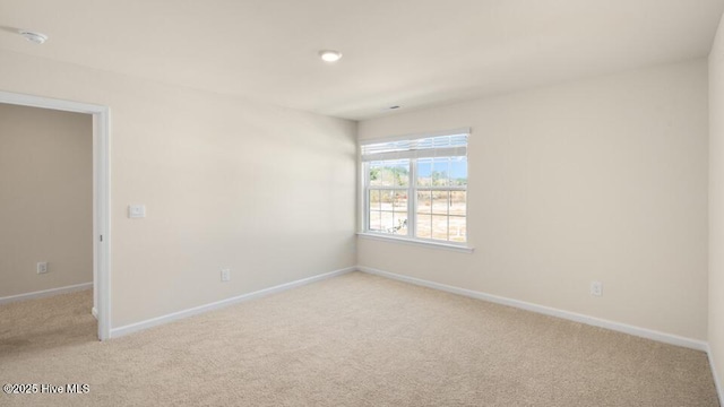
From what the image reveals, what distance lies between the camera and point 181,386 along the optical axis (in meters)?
2.45

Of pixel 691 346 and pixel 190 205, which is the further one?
pixel 190 205

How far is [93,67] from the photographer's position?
307cm

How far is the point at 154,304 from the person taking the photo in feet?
11.6

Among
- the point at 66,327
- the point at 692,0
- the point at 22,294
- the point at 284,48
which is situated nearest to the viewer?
the point at 692,0

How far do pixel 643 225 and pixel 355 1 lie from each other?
2992mm

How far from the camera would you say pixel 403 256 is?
16.6 ft

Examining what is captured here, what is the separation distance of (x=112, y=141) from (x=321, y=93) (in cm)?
199

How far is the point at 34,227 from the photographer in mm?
4262

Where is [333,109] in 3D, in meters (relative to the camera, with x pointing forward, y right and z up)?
(4.70, -0.37, 1.21)

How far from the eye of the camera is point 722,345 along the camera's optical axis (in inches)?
85.7

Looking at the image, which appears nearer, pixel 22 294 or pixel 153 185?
pixel 153 185

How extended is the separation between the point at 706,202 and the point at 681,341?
44.9 inches

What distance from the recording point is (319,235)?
16.8ft

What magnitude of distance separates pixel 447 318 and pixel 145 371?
103 inches

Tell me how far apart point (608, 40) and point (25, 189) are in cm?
585

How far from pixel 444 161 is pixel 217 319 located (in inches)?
125

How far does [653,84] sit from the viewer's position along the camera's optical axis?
307cm

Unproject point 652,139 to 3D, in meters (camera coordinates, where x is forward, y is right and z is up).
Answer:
(3.08, 2.43, 0.54)

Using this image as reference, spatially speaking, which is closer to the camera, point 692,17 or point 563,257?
point 692,17

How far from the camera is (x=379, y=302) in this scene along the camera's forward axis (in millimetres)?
4160

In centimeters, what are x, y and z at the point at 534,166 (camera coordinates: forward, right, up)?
(379, 178, 38)

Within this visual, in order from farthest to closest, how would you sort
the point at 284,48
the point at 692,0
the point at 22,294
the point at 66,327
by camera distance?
the point at 22,294, the point at 66,327, the point at 284,48, the point at 692,0
